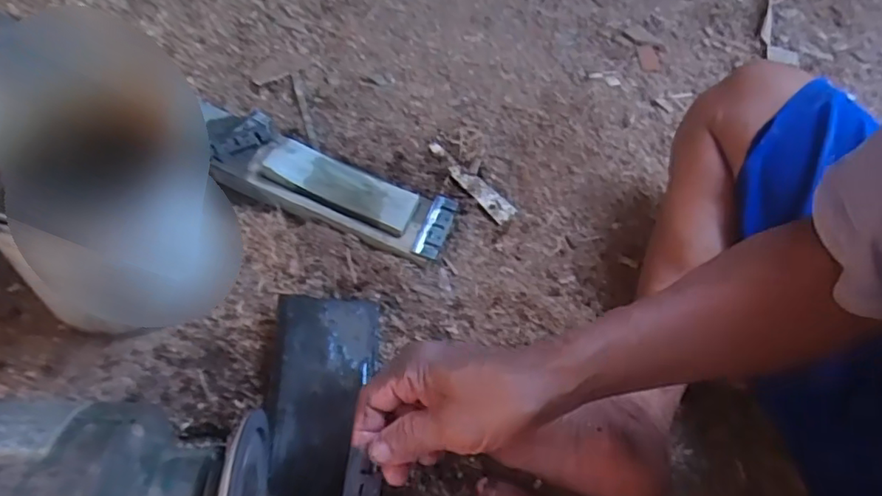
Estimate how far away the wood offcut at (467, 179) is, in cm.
72.9
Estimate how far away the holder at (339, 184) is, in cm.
67.8
